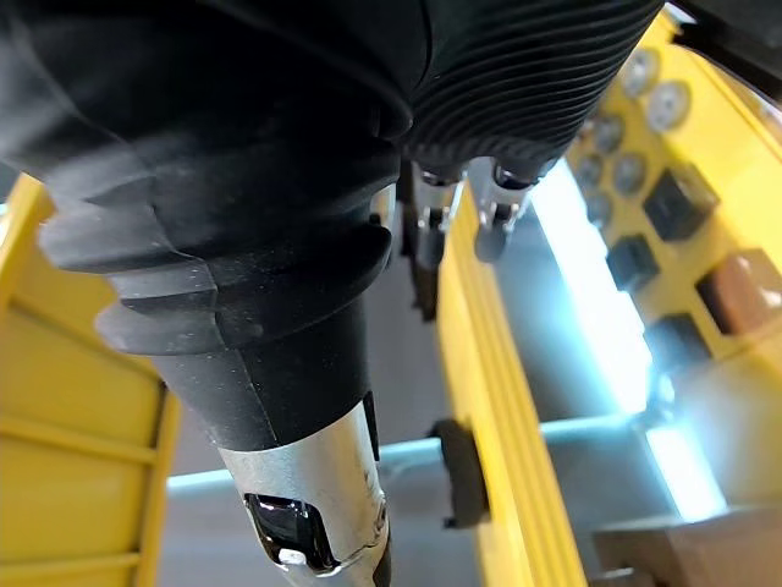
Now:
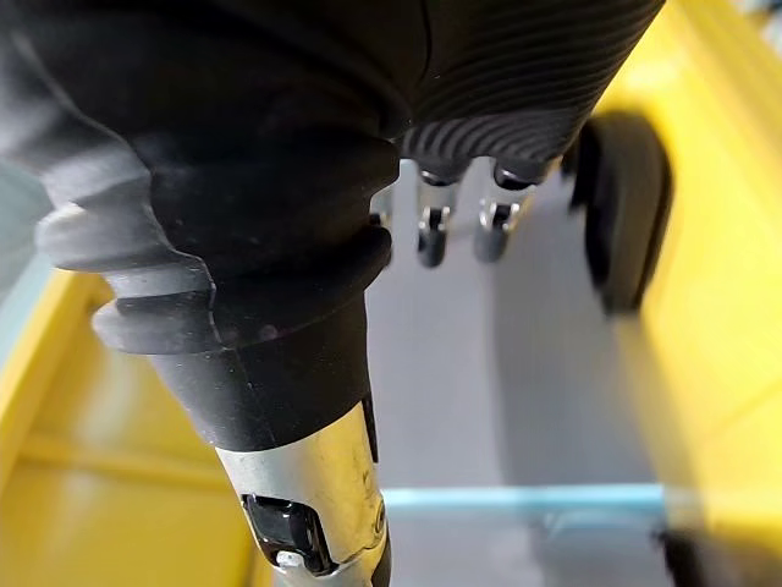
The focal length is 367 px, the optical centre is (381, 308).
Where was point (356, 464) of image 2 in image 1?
on the gripper
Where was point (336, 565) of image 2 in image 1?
on the gripper
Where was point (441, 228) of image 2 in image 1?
on the gripper
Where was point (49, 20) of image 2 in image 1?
on the gripper
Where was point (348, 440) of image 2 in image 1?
on the gripper
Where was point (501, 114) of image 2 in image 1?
on the gripper
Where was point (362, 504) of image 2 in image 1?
on the gripper
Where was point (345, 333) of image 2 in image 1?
on the gripper
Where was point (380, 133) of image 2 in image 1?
on the gripper
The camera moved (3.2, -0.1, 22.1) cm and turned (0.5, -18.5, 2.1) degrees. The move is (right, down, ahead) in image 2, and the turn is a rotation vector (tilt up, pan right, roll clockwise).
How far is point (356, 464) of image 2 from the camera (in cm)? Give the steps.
In image 1: it moves with the camera, so can't triangulate
Depth by eye ~ 8.7 cm
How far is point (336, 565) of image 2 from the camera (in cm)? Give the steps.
In image 1: it moves with the camera, so can't triangulate
Depth by eye ~ 9.4 cm
